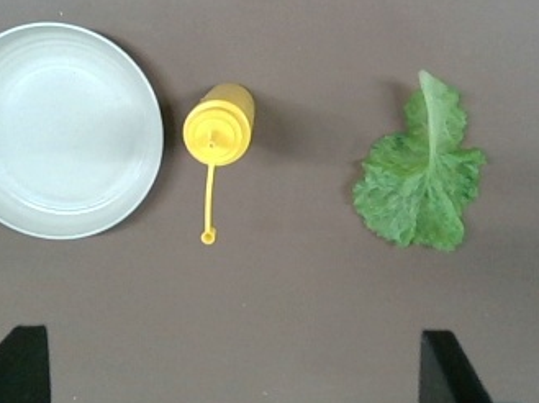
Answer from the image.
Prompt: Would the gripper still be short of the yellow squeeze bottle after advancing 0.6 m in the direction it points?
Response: no

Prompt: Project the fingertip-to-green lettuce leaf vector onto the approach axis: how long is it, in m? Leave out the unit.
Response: 0.409

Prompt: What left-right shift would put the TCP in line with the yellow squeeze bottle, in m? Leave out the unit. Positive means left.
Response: 0.030

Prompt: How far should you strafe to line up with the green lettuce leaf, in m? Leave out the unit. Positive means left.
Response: -0.138

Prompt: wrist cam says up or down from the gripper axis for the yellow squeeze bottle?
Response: up

